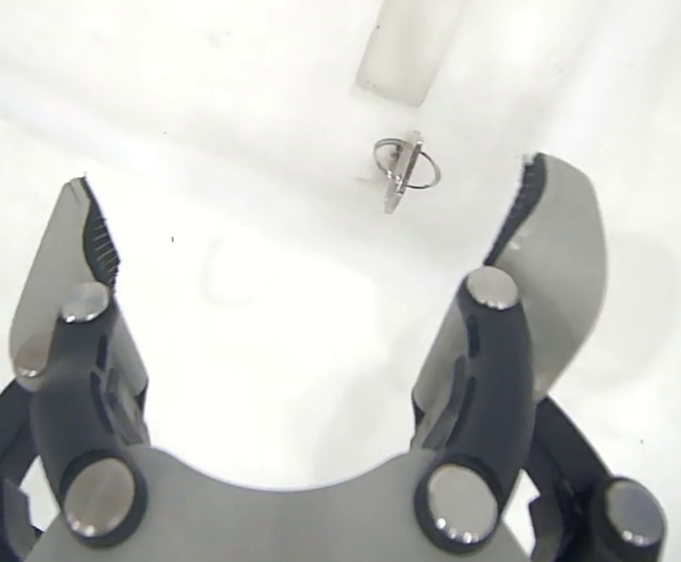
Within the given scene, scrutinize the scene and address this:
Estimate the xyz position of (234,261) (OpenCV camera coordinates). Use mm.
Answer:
(-52, -9, 231)

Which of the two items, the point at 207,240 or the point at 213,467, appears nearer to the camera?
the point at 207,240

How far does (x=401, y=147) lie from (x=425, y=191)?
17 mm

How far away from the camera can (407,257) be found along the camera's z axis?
182 millimetres

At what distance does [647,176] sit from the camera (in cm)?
17.3

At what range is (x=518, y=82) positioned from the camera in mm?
136

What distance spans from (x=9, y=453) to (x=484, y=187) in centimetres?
13.8

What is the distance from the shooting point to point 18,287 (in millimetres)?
274

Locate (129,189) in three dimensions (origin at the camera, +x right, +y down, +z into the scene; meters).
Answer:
(-0.103, -0.042, 0.220)

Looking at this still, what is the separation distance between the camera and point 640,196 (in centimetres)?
17.7

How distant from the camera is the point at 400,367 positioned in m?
0.24

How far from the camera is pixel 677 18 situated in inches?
5.62

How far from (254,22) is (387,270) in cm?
10.8

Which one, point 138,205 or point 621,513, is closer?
point 621,513

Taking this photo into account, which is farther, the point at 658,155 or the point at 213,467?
the point at 213,467

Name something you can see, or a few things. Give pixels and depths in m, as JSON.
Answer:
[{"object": "small silver metal key", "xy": [402, 170], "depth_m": 0.154}]

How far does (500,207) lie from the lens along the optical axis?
159 mm

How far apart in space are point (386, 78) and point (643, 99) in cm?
9.1
